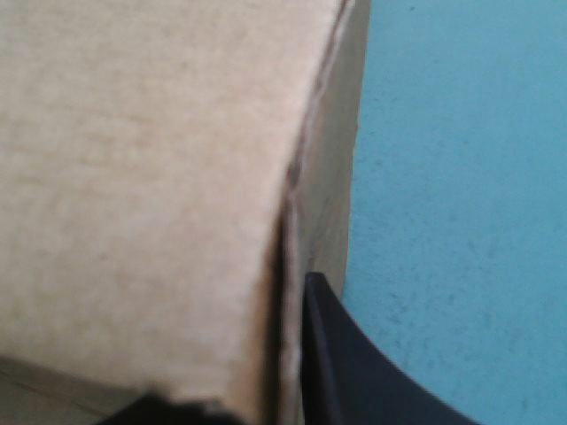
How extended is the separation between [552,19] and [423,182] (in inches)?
6.14

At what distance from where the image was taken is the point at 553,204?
0.791 ft

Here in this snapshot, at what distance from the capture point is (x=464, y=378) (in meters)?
0.208

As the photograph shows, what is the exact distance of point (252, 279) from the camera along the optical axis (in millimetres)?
80

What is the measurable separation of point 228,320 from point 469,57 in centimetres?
27.6

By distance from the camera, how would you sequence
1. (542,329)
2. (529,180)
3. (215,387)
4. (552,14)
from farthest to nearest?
(552,14)
(529,180)
(542,329)
(215,387)

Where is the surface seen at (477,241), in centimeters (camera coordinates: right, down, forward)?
(10.4, 2.7, 23.7)

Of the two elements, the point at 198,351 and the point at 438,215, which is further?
the point at 438,215

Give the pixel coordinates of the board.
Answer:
[151, 176]

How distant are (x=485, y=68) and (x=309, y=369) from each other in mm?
261

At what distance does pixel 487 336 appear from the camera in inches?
8.49

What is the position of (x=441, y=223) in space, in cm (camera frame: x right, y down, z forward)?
(8.8, 1.8, 24.3)

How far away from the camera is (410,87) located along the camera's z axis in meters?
0.285

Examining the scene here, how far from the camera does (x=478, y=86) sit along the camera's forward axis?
0.918ft

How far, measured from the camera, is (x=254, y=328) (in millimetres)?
76

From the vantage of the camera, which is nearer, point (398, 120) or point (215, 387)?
point (215, 387)

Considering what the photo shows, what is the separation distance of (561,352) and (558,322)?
0.56 inches

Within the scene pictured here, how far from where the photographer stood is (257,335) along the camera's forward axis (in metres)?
0.076
